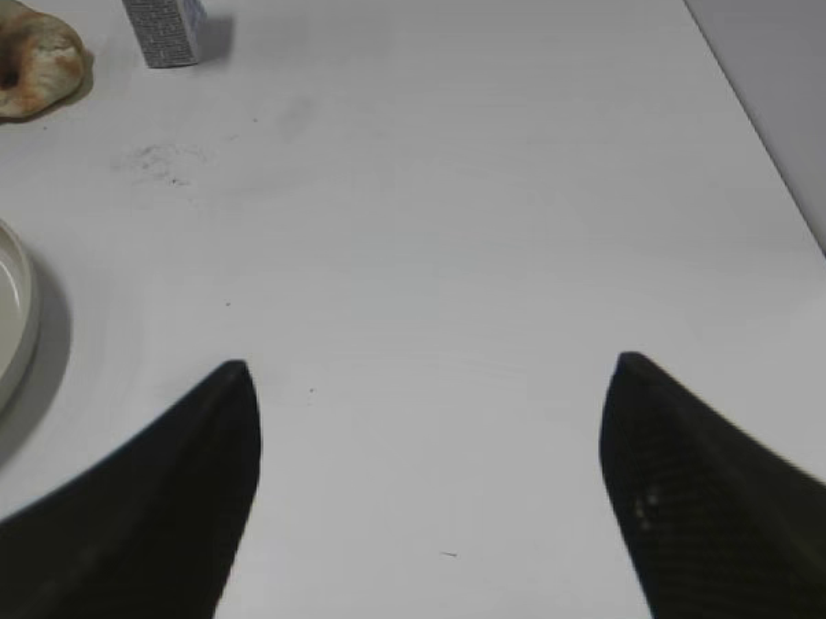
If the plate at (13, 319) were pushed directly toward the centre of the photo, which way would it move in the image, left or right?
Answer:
right
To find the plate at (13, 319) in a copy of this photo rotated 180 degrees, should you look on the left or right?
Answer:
right
